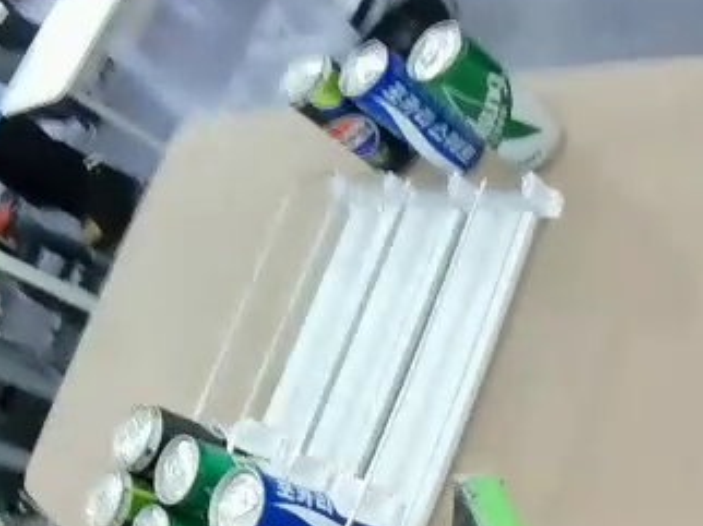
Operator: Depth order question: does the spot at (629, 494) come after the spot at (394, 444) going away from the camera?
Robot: No.
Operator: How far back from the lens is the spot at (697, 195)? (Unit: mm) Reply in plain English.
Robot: The distance between the lens and the spot at (697, 195) is 511 mm.
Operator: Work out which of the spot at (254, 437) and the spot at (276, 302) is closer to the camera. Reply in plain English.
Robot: Of the spot at (254, 437) and the spot at (276, 302), the one in front from the camera's view is the spot at (254, 437).
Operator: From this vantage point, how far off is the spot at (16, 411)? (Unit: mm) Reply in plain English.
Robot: The camera's distance to the spot at (16, 411) comes out to 2700 mm.
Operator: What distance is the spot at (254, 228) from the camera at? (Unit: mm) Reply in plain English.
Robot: From where the picture was taken, the spot at (254, 228) is about 891 mm away.
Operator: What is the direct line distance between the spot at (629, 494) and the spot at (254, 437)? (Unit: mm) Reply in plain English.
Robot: distance from the spot at (629, 494) to the spot at (254, 437) is roughly 344 mm
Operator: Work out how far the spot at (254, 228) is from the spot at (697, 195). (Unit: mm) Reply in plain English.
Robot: The segment joining the spot at (254, 228) and the spot at (697, 195) has a length of 514 mm.
